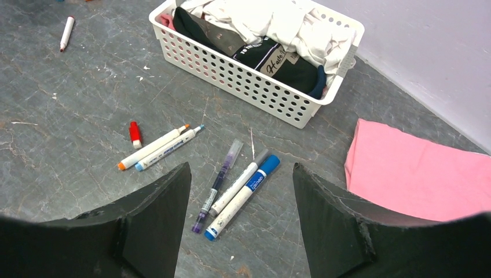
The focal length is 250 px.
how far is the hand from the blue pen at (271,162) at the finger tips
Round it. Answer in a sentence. The gap between the jaw tips and the blue pen at (271,162) is about 8 in.
